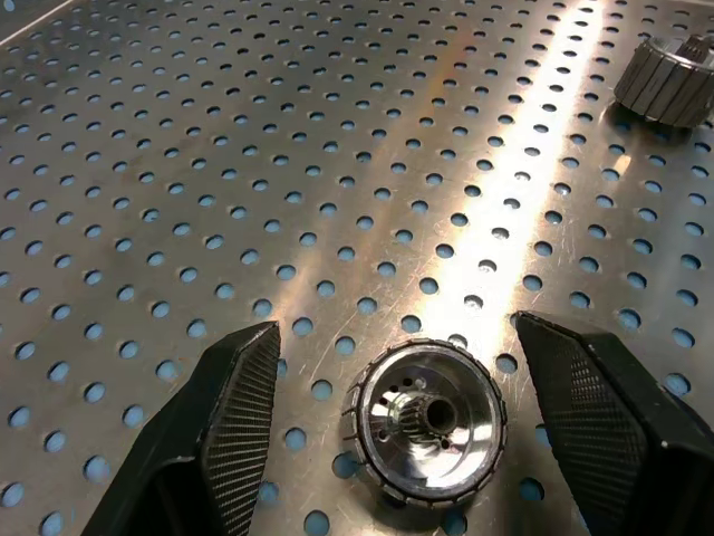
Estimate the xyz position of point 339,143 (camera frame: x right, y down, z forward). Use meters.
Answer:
(-0.007, -0.052, 0.179)

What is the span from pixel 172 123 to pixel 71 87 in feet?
0.199

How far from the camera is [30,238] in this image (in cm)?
15.5

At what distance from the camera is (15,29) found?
0.760 feet

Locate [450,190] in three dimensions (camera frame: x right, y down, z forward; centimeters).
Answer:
(3.4, -3.0, 16.3)

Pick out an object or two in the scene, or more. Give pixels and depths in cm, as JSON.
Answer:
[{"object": "flanged metal roller", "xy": [424, 423], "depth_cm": 9.9}]

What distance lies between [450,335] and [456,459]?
0.039 metres

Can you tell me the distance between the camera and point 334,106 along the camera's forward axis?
0.631 ft

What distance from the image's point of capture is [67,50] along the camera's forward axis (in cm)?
21.9

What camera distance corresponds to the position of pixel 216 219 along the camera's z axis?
158 millimetres

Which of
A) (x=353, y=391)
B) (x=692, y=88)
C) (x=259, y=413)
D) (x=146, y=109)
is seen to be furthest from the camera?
(x=146, y=109)

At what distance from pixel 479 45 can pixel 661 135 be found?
0.094 meters

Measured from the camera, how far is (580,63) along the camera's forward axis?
20.6 cm

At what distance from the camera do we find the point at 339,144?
17.9 centimetres

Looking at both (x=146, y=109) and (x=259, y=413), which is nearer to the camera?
(x=259, y=413)

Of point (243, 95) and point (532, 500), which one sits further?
point (243, 95)

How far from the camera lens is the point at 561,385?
8.9 centimetres

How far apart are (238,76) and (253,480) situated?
183mm
